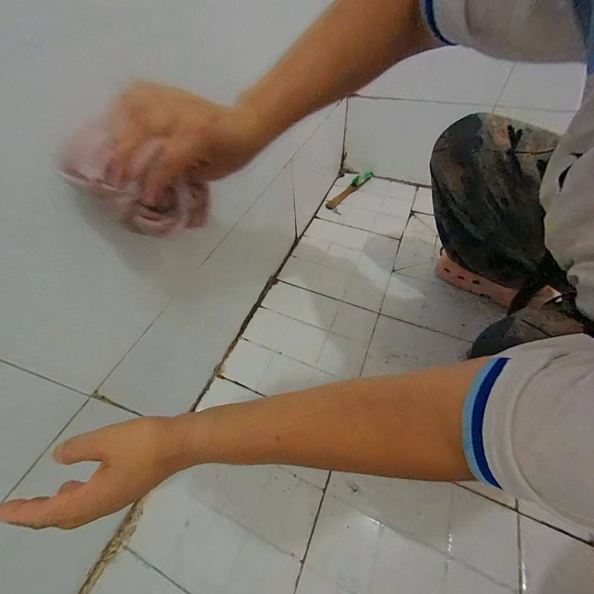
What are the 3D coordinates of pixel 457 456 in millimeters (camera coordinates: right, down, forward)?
(119, 118, 194)

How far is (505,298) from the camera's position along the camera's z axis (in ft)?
2.17

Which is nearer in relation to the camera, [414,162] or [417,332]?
[417,332]

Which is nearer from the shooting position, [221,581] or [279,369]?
[221,581]

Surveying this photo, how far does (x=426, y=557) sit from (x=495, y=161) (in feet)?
2.07

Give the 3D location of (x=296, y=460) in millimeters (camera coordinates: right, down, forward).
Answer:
(-1, 135, 214)

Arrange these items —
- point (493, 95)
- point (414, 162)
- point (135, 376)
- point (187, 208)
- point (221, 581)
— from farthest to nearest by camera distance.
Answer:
1. point (414, 162)
2. point (493, 95)
3. point (135, 376)
4. point (221, 581)
5. point (187, 208)

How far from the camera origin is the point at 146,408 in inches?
19.53

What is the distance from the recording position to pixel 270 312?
67.8cm

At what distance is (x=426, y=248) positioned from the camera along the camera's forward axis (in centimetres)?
80.7

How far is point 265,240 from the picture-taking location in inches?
27.23

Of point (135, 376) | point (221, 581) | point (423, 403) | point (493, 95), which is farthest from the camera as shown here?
point (493, 95)

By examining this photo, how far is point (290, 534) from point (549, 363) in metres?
0.47

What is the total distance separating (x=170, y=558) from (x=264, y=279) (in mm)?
557

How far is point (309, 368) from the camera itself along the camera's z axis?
1.933 feet

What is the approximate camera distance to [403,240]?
0.83m

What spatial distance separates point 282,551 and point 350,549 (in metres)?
0.11

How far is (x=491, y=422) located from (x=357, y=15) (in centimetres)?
37.0

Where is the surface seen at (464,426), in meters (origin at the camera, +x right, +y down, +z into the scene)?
(0.122, 0.095, 0.190)

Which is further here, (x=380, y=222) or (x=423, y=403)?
(x=380, y=222)

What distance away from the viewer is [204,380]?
572 mm

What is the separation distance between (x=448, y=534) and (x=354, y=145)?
42.17 inches

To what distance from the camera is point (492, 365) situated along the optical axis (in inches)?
7.56
